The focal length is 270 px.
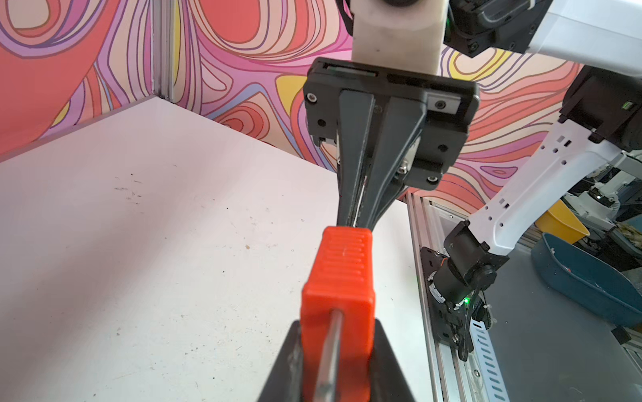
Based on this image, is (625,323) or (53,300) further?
(625,323)

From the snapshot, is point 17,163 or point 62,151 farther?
point 62,151

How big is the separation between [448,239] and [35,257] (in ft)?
1.900

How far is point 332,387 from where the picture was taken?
0.205 feet

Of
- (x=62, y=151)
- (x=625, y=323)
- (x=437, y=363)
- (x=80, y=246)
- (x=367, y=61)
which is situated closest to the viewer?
(x=367, y=61)

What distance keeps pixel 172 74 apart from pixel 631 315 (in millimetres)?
1240

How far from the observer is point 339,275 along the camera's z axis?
82 mm

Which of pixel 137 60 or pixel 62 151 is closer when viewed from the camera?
pixel 62 151

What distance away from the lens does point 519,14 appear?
0.605 ft

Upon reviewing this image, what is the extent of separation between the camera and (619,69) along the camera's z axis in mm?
250

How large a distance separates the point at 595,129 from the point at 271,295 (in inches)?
18.40

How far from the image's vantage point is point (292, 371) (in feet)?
0.225

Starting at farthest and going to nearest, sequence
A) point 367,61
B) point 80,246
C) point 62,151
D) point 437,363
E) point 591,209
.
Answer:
point 591,209 > point 62,151 > point 437,363 > point 80,246 > point 367,61

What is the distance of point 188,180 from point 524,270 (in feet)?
2.666

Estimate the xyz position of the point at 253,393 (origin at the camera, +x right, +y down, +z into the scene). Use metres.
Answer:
(-0.076, 0.202, 0.319)

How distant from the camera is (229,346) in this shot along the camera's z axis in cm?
34.4

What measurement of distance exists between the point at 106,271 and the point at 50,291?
0.051 m

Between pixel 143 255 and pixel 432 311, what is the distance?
467 mm

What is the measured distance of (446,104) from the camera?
0.150m

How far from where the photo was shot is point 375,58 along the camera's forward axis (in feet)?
0.493

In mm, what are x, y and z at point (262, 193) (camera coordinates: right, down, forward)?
(-119, -15, 559)

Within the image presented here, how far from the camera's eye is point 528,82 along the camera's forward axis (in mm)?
563

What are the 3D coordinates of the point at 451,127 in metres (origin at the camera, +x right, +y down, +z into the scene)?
(0.079, -0.041, 0.156)
